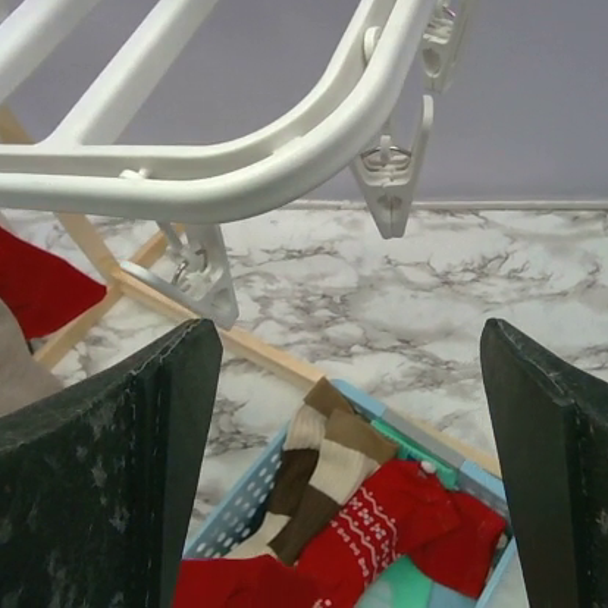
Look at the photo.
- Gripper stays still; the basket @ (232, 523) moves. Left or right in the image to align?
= right
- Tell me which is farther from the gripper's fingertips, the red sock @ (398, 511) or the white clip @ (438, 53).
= red sock
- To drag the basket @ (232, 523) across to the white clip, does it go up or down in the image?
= up
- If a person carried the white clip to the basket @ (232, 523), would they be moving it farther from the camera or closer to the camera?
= farther
